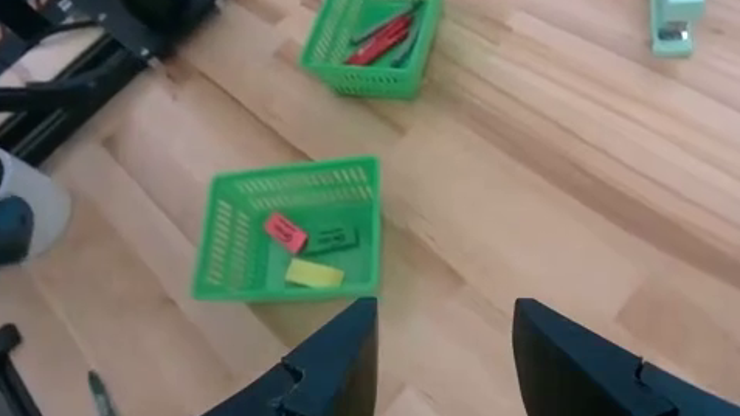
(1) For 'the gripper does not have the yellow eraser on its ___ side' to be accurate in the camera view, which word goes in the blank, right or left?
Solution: right
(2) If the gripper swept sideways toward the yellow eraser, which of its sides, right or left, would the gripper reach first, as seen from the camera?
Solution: right
